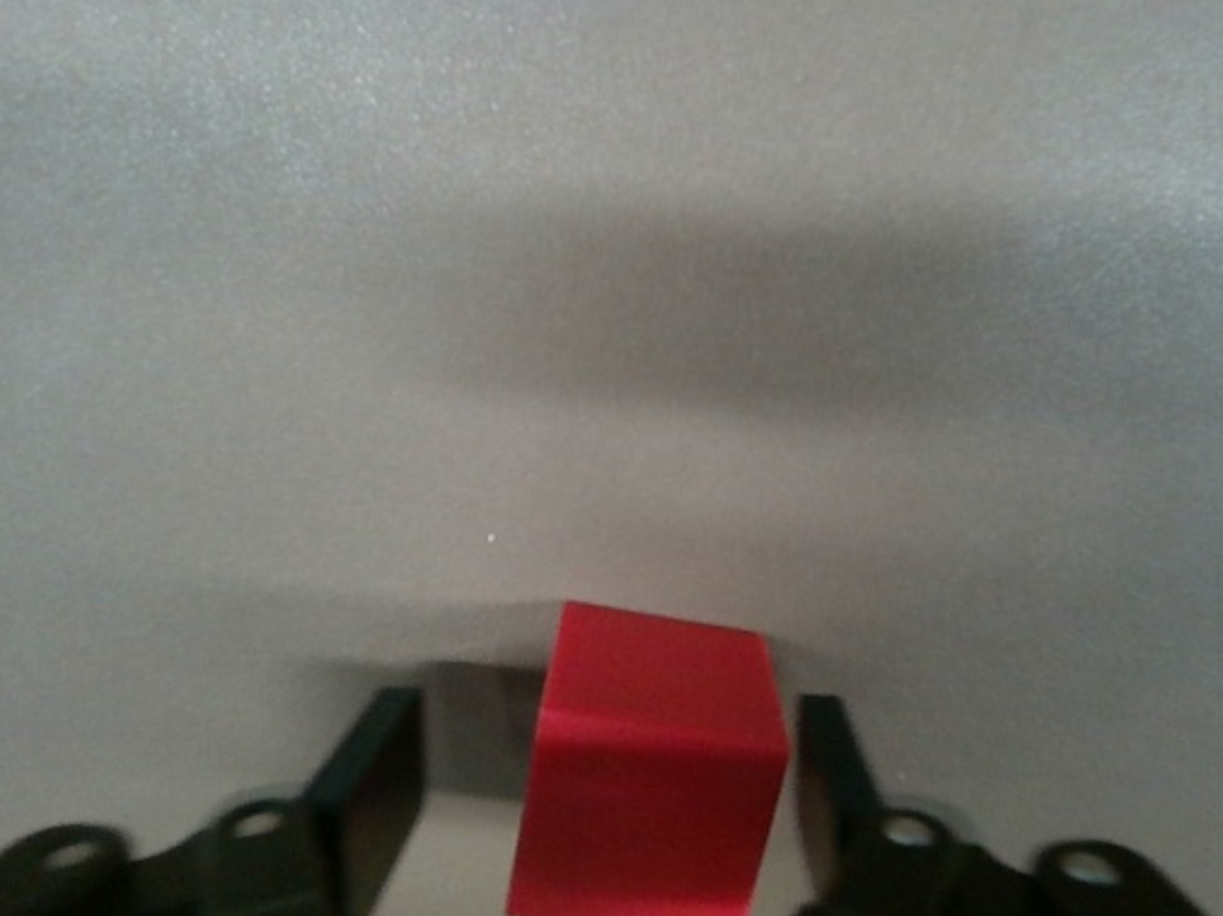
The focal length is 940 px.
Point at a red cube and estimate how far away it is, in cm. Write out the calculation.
Pixel: (648, 772)
Edges: (531, 757), (777, 799)
Size in the image = sqrt((777 - 531)^2 + (799 - 757)^2) = 250 px
True size ≈ 3.5 cm
Depth = focal length * true size / size in the image = 940 * 3.5 / 250 = 13.2 cm
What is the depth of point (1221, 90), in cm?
13.3
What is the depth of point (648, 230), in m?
0.137
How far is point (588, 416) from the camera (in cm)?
14.4
